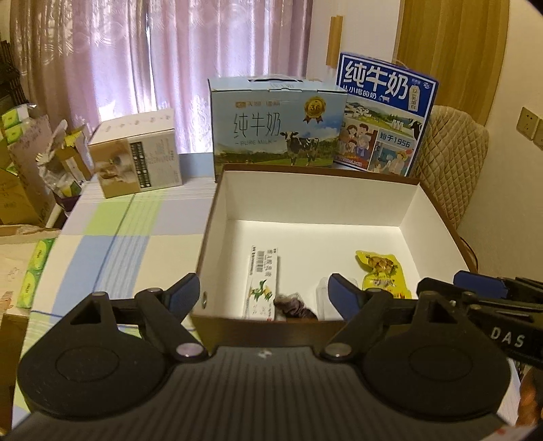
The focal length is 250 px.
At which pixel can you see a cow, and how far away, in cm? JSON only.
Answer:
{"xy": [295, 145], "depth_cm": 51.2}

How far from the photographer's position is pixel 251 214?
0.441 meters

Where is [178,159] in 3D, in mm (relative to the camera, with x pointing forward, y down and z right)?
(478, -113, -173)

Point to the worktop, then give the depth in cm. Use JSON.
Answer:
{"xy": [112, 233], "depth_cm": 40.6}

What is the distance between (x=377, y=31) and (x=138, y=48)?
3.748ft

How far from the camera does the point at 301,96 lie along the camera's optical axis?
0.441 metres

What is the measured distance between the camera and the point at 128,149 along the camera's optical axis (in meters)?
0.421

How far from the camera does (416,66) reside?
1.647ft

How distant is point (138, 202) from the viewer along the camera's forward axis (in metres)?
0.473

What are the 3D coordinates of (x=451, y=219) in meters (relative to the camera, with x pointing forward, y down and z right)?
(0.811, 0.011, 0.743)

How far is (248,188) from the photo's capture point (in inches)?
15.82

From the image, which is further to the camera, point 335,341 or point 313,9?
point 313,9

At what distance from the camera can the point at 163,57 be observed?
42.43 inches

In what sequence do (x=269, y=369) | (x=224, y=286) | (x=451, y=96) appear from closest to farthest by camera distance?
(x=269, y=369) < (x=224, y=286) < (x=451, y=96)

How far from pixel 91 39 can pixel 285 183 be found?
4.718 feet

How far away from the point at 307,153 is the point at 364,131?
155 millimetres

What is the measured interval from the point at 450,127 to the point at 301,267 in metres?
0.648

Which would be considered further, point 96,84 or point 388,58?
point 96,84

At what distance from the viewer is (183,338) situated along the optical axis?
0.212 ft
